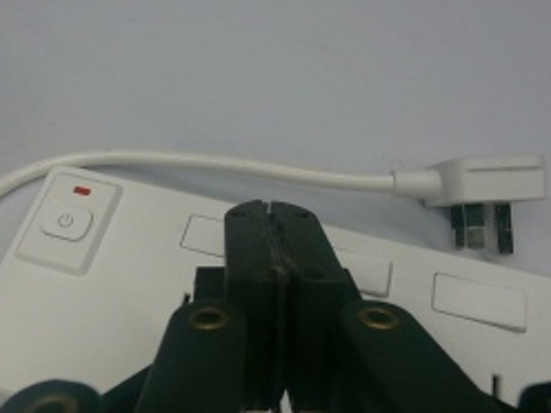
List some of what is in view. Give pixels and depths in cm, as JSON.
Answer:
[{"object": "plug", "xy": [478, 183], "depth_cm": 18.1}]

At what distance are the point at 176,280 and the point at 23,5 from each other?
0.687 feet

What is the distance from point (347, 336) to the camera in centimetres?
6.3

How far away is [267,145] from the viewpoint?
225 mm

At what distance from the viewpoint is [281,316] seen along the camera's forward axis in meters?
0.071

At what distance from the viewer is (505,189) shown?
18.2 cm

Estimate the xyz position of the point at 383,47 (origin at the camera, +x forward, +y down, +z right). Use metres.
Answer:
(0.259, -0.083, 0.055)

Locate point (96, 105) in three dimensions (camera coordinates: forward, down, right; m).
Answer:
(0.233, -0.050, -0.089)

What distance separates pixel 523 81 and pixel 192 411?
25.3cm

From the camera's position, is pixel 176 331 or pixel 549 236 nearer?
pixel 176 331

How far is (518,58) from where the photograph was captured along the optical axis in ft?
0.848

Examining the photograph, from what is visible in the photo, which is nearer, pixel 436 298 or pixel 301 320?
pixel 301 320

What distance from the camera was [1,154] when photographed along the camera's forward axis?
0.216m

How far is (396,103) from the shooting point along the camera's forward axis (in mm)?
241

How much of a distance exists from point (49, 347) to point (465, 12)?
26.4 cm

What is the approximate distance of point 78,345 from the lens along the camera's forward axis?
152mm

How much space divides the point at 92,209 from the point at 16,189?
0.190 ft

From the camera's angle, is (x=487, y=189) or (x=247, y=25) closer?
(x=487, y=189)
